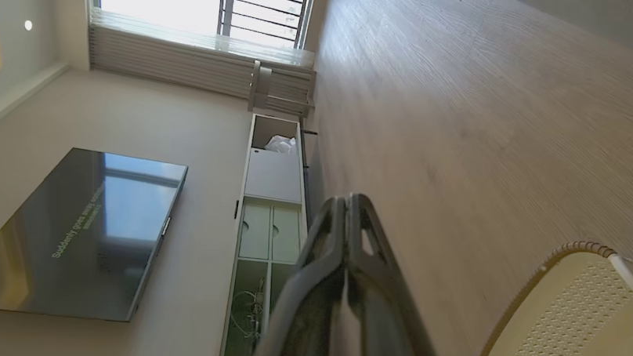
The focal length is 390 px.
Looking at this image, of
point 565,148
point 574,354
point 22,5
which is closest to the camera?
point 574,354

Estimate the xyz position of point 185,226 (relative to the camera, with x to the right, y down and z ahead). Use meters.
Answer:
(-0.710, 0.260, 2.193)

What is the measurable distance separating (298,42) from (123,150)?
1.76 m

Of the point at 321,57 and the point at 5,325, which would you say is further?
the point at 321,57

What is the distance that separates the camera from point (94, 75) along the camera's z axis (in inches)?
128.12

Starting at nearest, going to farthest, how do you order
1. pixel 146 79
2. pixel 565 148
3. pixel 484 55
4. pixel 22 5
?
pixel 565 148 → pixel 484 55 → pixel 22 5 → pixel 146 79

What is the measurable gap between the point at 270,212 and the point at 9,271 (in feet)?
3.61

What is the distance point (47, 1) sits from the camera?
2960 millimetres

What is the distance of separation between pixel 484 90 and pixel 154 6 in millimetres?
3247

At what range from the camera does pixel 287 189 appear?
6.941 ft

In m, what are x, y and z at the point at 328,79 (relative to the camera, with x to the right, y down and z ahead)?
(0.089, -0.690, 2.674)

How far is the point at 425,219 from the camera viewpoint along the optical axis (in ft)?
3.45

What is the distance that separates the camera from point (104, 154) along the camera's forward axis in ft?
7.85

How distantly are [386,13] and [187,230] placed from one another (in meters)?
1.52

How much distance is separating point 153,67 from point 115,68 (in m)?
0.31

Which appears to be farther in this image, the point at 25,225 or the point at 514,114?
the point at 25,225

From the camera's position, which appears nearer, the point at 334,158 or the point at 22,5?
the point at 334,158

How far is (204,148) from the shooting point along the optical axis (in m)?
2.79

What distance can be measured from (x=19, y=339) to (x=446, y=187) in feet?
5.52

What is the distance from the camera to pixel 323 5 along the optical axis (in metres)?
3.20

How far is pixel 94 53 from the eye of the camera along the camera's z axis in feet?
10.58

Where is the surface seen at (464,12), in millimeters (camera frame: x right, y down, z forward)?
(385, -428, 946)

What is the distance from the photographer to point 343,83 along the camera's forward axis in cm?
221.1
